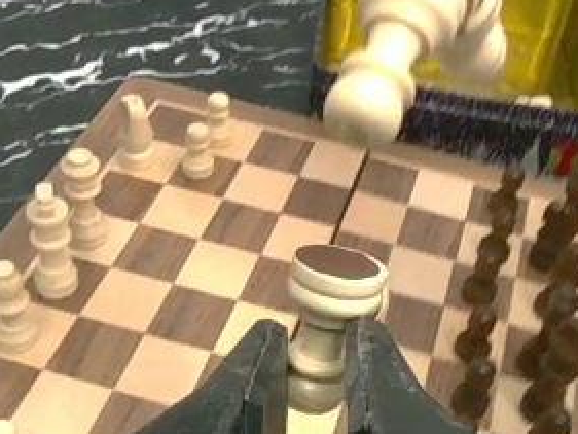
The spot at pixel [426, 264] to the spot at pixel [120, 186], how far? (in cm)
approximately 15.5 cm
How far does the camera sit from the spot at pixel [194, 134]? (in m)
approximately 0.440 m
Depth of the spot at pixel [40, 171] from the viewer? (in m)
approximately 0.487 m
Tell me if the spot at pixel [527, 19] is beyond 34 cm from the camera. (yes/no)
yes
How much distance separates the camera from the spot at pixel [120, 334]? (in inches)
approximately 14.9 in
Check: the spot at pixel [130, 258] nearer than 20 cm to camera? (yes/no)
no
